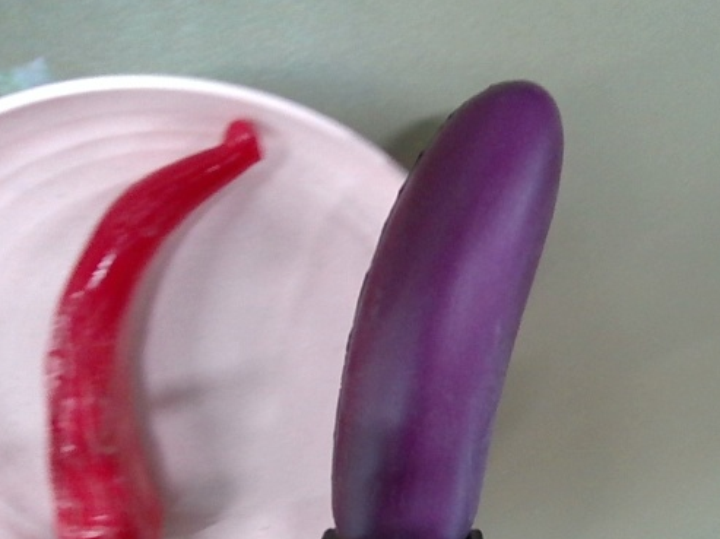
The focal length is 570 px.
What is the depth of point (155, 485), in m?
0.210
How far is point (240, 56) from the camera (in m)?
0.171
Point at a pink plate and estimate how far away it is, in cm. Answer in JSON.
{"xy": [251, 306], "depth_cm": 19.5}
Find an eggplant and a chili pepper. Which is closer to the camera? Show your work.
Eggplant: at (463, 235), depth ≈ 12.2 cm
Chili pepper: at (105, 491), depth ≈ 17.7 cm
Compare the depths: 12.2 < 17.7
Closer: eggplant
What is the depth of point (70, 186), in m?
0.164
